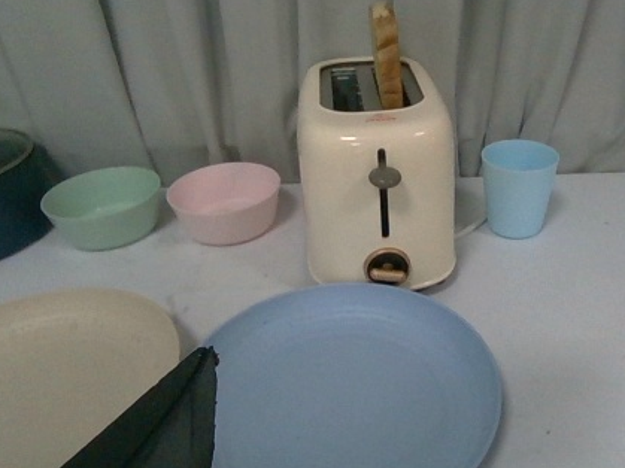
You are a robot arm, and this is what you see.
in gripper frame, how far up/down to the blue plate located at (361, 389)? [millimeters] down: 260mm
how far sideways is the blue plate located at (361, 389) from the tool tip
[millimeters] left: 28mm
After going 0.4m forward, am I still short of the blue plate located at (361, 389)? no
